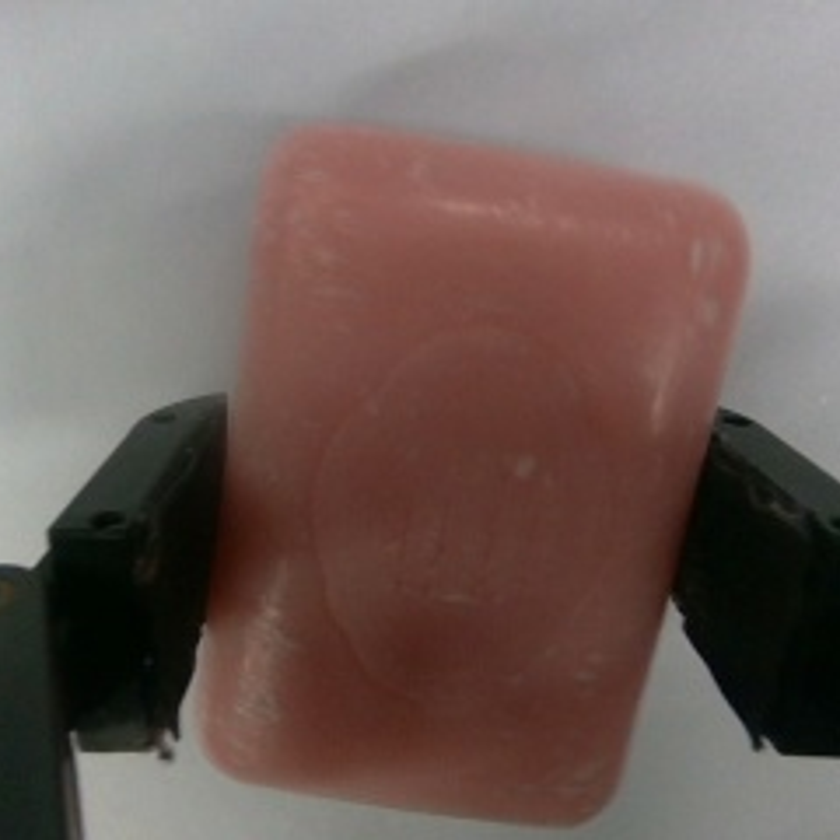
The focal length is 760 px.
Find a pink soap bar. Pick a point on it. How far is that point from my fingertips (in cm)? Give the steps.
Where the fingertips would meet: at (423, 463), depth ≈ 11.2 cm
Pink soap bar: at (481, 523), depth ≈ 7.0 cm
Forward = object depth - fingertip depth = 7.0 - 11.2 = -4.2 cm
Right of the fingertips ≈ 0.2 cm
Down from the fingertips ≈ 0.3 cm
Distance = √(forward² + right² + down²) = √((-4.2)² + 0.2² + 0.3²) = 4.2 cm
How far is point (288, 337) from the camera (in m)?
0.067
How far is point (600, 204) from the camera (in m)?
0.065
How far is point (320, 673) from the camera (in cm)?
7.3
